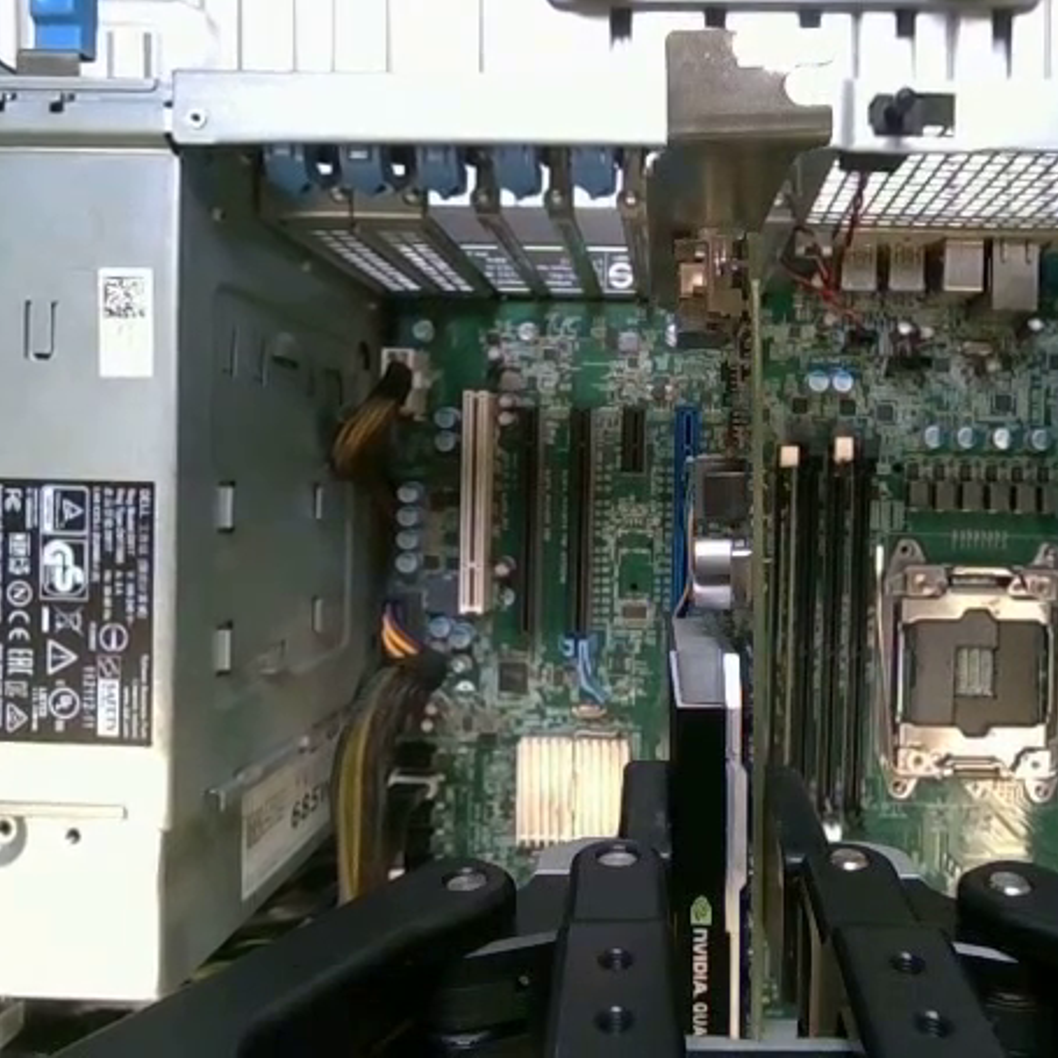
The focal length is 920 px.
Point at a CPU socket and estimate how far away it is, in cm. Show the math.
Pixel: (975, 638)
Edges: (974, 776), (978, 565)
Size in the image = √((978 − 974)² + (776 − 565)²) = 211 px
Physical size ≈ 8.3 cm
Distance from the camera = focal length × physical size / size in the image = 920 × 8.3 / 211 = 36.2 cm
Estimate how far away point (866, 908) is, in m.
0.103
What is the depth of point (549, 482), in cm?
36.2
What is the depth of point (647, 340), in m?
0.360
